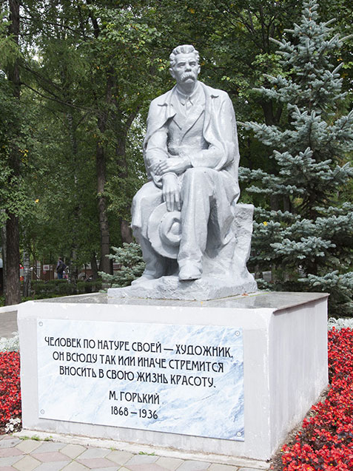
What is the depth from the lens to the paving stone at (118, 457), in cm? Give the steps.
Opposite edges: (107, 450), (132, 457)
Physical size across the view ≈ 17.9 cm
Size in pixels = sqrt((132 - 107)^2 + (457 - 450)^2) = 26 px
Focal length ≈ 570 px
Distance from the camera = focal length * physical size / size in pixels = 570 * 17.9 / 26 = 392.4 cm
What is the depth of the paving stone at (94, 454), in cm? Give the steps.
Opposite edges: (76, 459), (111, 451)
Physical size across the view ≈ 24.4 cm
Size in pixels = sqrt((111 - 76)^2 + (459 - 451)^2) = 36 px
Distance from the camera = focal length * physical size / size in pixels = 570 * 24.4 / 36 = 386.3 cm
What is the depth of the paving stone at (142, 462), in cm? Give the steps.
Opposite edges: (125, 466), (161, 467)
Physical size across the view ≈ 24.0 cm
Size in pixels = sqrt((161 - 125)^2 + (467 - 466)^2) = 36 px
Distance from the camera = focal length * physical size / size in pixels = 570 * 24.0 / 36 = 380.0 cm
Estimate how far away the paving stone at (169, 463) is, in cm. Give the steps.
Opposite edges: (154, 464), (182, 464)
Physical size across the view ≈ 18.4 cm
Size in pixels = 182 - 154 = 28 px
Distance from the camera = focal length * physical size / size in pixels = 570 * 18.4 / 28 = 374.6 cm
